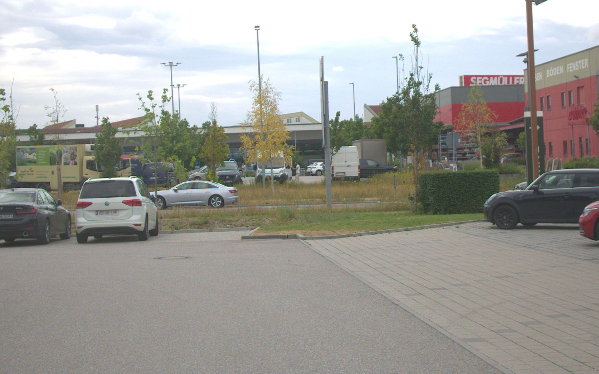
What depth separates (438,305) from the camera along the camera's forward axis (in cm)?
1216

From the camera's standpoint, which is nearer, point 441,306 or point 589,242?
point 441,306

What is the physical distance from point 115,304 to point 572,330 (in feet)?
16.8

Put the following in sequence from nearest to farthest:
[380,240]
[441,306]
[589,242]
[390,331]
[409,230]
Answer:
[390,331] < [441,306] < [589,242] < [380,240] < [409,230]

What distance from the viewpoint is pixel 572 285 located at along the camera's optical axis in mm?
14050

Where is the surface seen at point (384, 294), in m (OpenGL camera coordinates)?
(1.08, -1.38, -13.24)

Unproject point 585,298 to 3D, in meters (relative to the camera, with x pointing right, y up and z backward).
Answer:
(3.38, -1.34, -12.53)

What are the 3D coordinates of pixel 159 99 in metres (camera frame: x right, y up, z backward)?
(-4.49, 2.72, -34.82)

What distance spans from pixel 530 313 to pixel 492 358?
265 cm

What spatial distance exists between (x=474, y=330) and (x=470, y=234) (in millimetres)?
14188

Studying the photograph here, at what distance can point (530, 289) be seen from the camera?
531 inches

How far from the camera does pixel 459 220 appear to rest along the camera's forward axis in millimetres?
28561

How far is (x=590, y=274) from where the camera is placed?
15.1 metres

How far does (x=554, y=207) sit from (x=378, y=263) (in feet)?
30.2

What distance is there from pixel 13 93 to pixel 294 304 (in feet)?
83.7

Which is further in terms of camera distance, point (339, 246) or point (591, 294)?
point (339, 246)

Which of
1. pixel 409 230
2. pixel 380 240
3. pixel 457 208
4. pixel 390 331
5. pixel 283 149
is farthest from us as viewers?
pixel 283 149

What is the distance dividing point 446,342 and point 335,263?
835cm

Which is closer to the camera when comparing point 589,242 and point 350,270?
point 350,270

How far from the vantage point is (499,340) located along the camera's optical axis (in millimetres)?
9641

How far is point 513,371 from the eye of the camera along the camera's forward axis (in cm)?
819

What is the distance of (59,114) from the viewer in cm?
6491

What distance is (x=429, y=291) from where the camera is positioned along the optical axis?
13.6 metres
